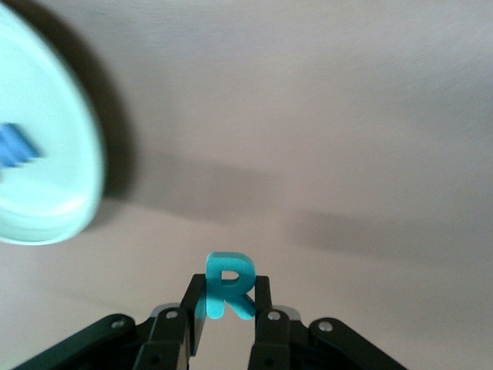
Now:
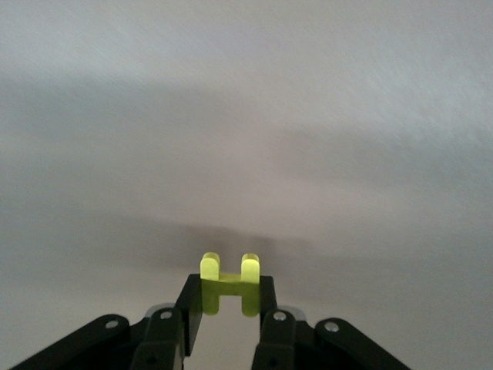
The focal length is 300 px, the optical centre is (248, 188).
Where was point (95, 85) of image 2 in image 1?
[357, 67]
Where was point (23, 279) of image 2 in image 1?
[240, 233]
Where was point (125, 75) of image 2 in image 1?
[390, 60]
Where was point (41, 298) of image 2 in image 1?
[252, 249]
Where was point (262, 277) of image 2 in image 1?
on the gripper
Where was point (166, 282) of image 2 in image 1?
[370, 246]
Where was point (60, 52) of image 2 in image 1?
[329, 34]
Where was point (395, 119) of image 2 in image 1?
out of view
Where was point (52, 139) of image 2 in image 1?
[299, 116]
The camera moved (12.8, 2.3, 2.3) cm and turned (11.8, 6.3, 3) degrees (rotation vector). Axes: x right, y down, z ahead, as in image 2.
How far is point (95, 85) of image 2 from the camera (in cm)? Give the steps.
Match in image 1: (357, 67)
Lens distortion: small
Without the rotation = (357, 67) rotated by (-11.8, -6.3, -3) degrees = (311, 133)
Parallax in x = 311 - 95 = 216 px
Pixels from centre = 311 - 248 = 63 px
Depth = (focal length * move right - pixels from centre * move ahead) / parallax = (300 * 12.8 - 63 * 2.3) / 216 = (3840 - 144.9) / 216 = 3695.1 / 216 = 17.1 cm
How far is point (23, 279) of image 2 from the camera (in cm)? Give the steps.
Match in image 1: (240, 233)
Lens distortion: small
Without the rotation = (240, 233) rotated by (-11.8, -6.3, -3) degrees = (210, 301)
Parallax in x = 210 - 23 = 187 px
Pixels from centre = 210 - 248 = -38 px
Depth = (focal length * move right - pixels from centre * move ahead) / parallax = (300 * 12.8 - (-38) * 2.3) / 187 = (3840 - (-87.4)) / 187 = 3927.4 / 187 = 21.0 cm
